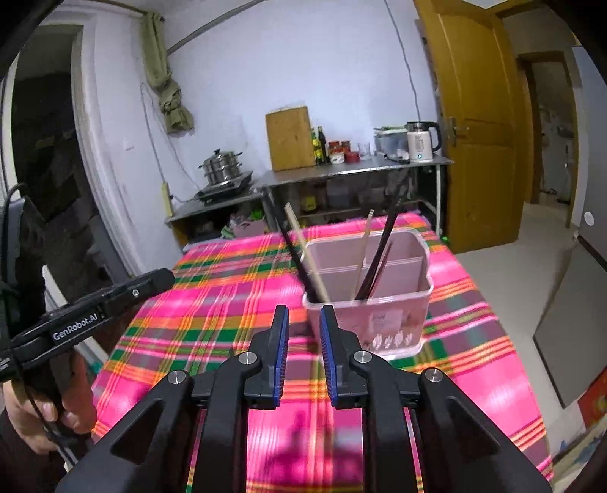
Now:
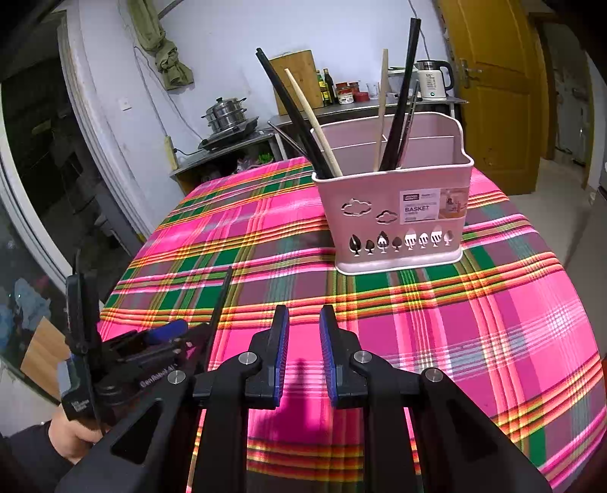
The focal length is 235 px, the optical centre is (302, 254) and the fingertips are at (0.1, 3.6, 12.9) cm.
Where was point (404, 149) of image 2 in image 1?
[379, 277]
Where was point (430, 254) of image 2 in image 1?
[393, 350]
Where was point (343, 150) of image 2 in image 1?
[329, 275]
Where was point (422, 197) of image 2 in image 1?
[387, 316]
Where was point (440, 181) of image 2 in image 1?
[403, 305]
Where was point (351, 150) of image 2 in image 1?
[335, 274]
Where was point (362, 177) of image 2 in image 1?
[340, 306]
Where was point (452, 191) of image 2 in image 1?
[412, 310]
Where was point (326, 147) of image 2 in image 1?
[313, 270]
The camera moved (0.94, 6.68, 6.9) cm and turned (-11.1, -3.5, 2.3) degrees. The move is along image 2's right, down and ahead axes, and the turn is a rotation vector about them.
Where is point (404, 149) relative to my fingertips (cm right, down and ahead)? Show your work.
Same point in image 1: (379, 277)
Lens distortion: too large to triangulate
Estimated depth ≈ 15.5 cm
Right of the camera ≈ 7.9 cm
Down from the camera ≈ -8.1 cm
Offset = (right, down, depth) - fingertips = (7.9, -8.1, 15.5) - (0.1, 3.6, 12.9) = (7.8, -11.7, 2.6) cm
Between the fingers? no
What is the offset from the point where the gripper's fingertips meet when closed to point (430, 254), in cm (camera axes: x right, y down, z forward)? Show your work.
Same point in image 1: (393, 350)
Lens distortion: too large to triangulate
Estimated depth ≈ 21.9 cm
Right of the camera ≈ 13.4 cm
Down from the camera ≈ -0.1 cm
Offset = (right, down, depth) - fingertips = (13.4, -0.1, 21.9) - (0.1, 3.6, 12.9) = (13.3, -3.7, 9.0) cm
Between the fingers? no
